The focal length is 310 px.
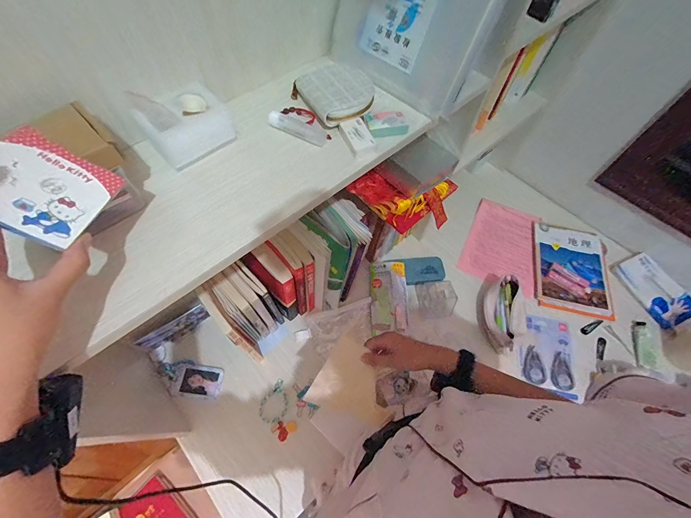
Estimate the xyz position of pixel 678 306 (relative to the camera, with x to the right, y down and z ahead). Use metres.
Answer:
(0.844, 0.121, 0.794)

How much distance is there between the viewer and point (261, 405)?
27.78 inches

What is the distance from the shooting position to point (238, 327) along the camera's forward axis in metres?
0.63

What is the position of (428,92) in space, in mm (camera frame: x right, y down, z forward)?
(116, -231, 435)

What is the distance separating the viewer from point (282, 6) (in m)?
0.42

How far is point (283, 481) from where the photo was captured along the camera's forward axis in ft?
2.09

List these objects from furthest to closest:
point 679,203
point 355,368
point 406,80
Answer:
point 679,203 → point 355,368 → point 406,80

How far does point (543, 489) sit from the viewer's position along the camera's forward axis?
188mm

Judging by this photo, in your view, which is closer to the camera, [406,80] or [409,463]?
[409,463]

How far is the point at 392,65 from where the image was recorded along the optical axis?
447 millimetres

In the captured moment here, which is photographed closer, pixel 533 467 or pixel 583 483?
pixel 583 483

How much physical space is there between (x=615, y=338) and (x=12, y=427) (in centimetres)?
105.0

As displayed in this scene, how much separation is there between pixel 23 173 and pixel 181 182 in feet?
0.49

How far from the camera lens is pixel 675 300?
0.81 meters

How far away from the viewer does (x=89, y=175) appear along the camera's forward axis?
27.8 centimetres

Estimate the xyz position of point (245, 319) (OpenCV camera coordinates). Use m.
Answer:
(-0.198, 0.121, 0.624)

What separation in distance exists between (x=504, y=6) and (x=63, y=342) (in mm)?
571

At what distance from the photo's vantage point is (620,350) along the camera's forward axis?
2.473ft

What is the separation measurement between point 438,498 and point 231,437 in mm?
583

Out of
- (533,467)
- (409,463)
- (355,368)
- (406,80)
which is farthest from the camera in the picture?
(355,368)

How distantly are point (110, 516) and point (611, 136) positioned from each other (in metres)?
1.51

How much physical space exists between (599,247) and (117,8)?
1.12 meters

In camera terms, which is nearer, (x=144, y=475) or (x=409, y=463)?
(x=409, y=463)
